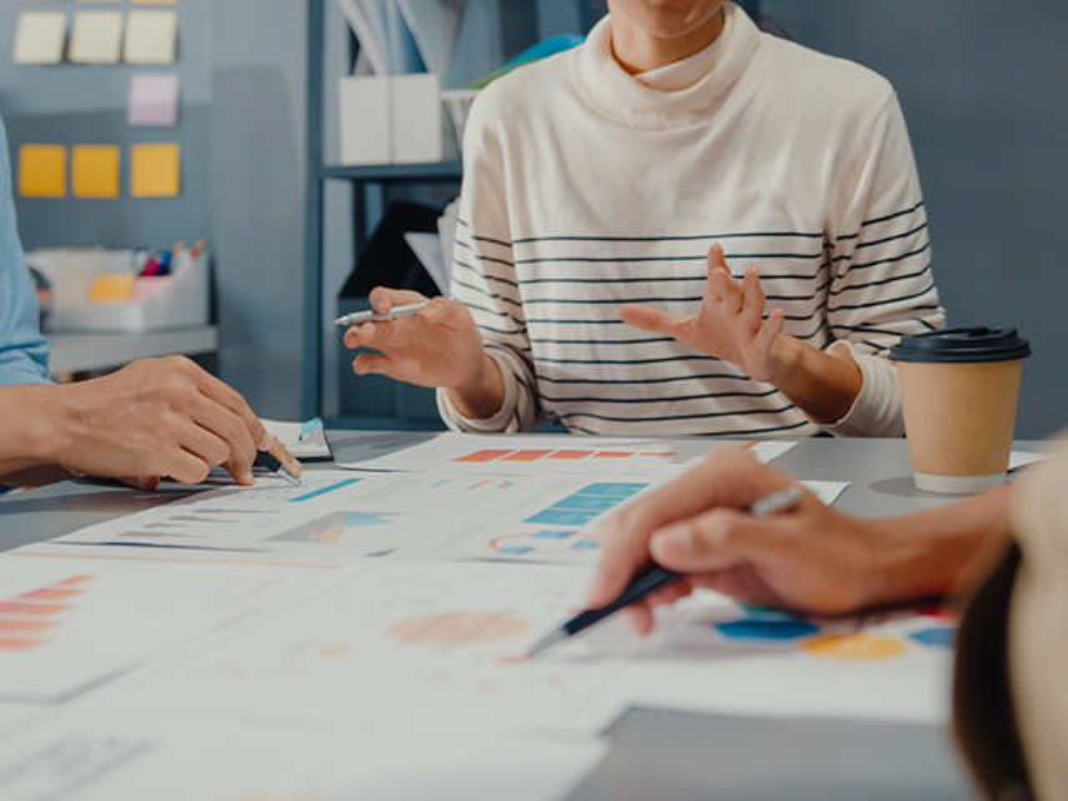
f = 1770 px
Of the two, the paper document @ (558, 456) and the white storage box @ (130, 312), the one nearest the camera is the paper document.
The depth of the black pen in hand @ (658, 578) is 0.8 m.
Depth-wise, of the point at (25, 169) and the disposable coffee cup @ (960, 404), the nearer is the disposable coffee cup @ (960, 404).
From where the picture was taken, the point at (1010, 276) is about 2.0 m away.
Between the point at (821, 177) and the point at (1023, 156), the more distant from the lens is the point at (1023, 156).
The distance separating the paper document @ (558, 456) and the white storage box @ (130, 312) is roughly 1.2 m.
